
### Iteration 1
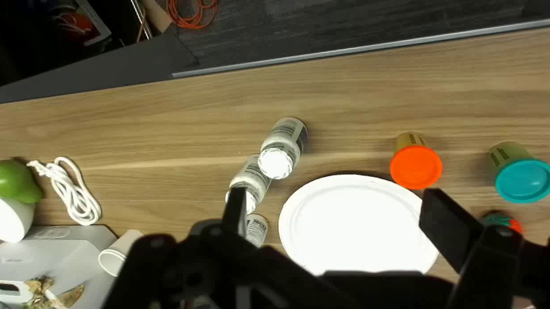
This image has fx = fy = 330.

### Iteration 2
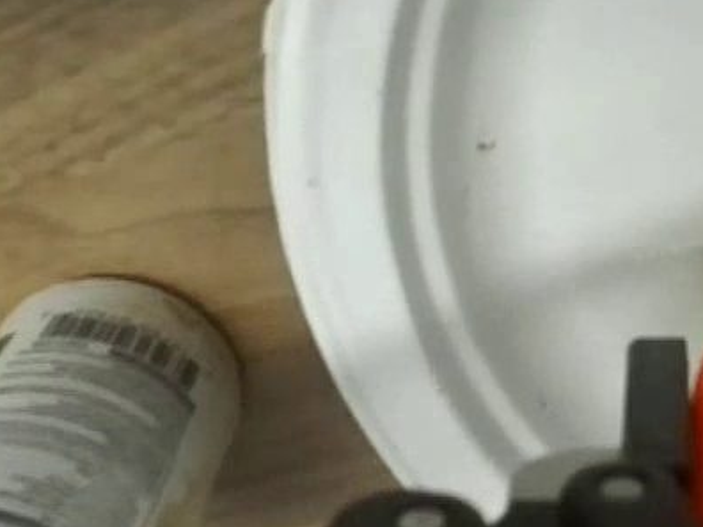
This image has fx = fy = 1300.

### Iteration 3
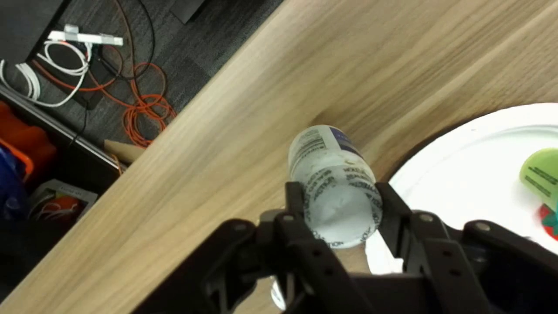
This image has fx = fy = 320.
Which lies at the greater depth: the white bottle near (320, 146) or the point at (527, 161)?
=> point at (527, 161)
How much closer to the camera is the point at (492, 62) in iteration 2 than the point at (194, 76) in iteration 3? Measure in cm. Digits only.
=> 109.5
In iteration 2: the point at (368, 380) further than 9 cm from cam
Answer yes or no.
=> Yes.
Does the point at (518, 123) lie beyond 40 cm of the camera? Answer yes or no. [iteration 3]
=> No.
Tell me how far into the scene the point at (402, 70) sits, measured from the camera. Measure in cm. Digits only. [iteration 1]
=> 35.6
